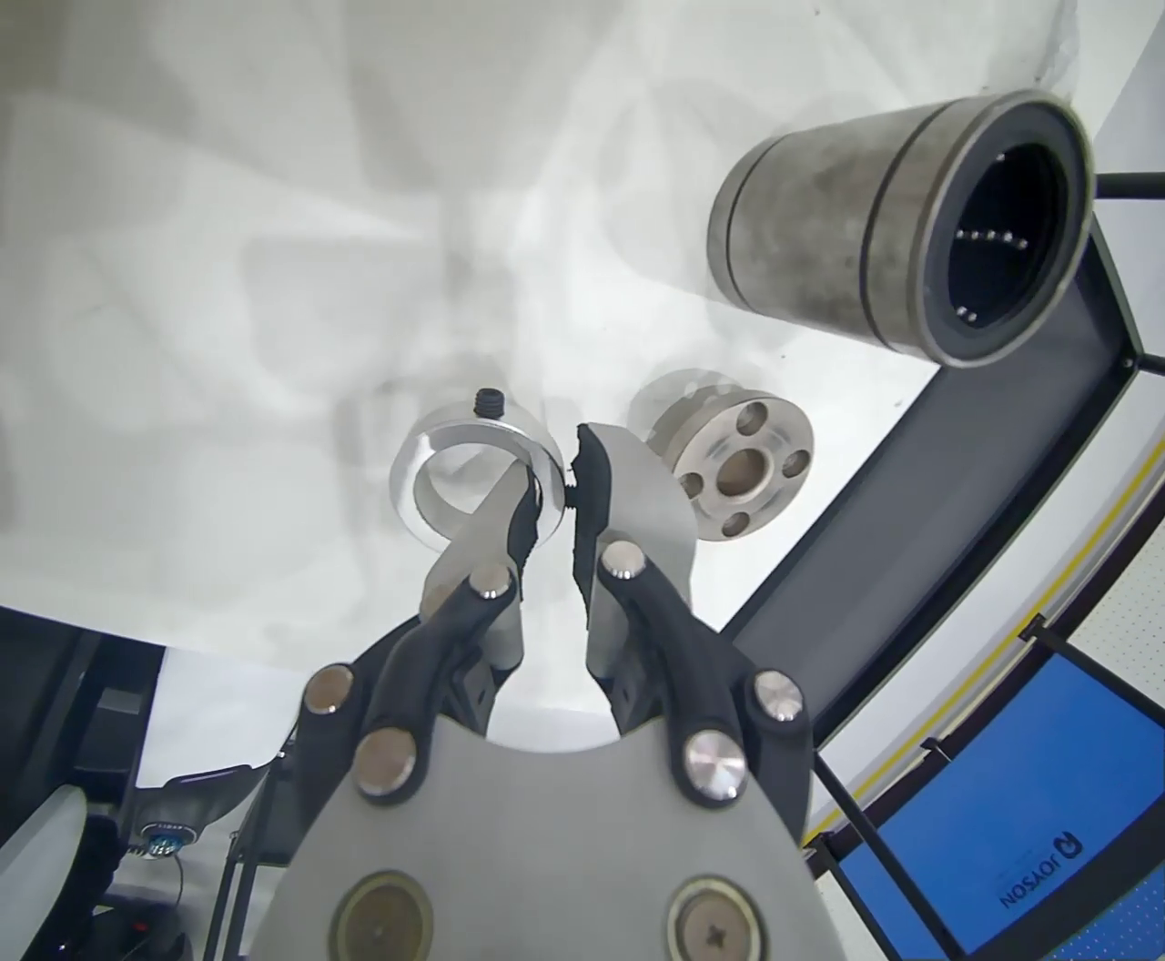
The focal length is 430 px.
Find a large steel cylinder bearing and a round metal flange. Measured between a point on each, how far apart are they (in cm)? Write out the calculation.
Large steel cylinder bearing: pixel (932, 231), depth ≈ 7.1 cm
Round metal flange: pixel (738, 449), depth ≈ 14.6 cm
Offset across the image ≈ 3.7 cm
Depth offset = 14.6 - 7.1 = 7.5 cm
Straight-line distance = √(offset across the image² + depth offset²) = √(3.7² + 7.5²) = 8.4 cm
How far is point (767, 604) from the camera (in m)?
0.528
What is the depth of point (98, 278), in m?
0.098
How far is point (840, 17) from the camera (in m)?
0.109
